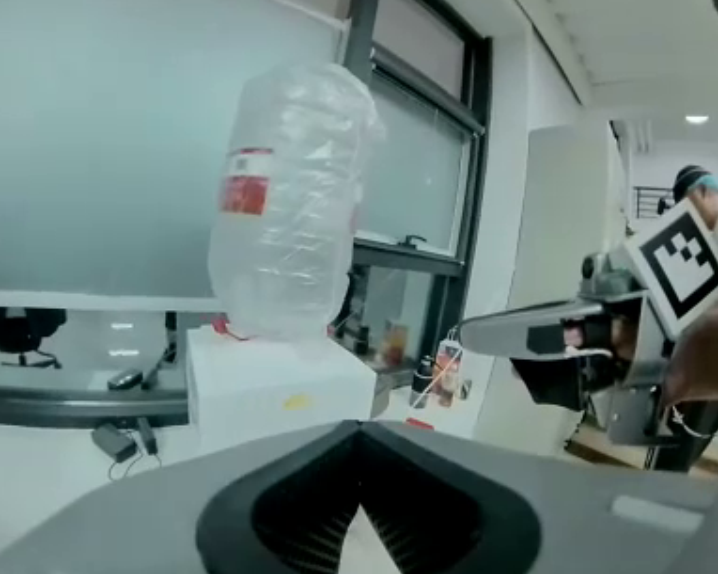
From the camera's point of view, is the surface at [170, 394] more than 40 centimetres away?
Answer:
Yes
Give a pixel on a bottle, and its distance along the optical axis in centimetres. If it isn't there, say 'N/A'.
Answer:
[292, 204], 39.4 centimetres
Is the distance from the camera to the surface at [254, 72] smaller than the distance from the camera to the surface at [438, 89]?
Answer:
Yes
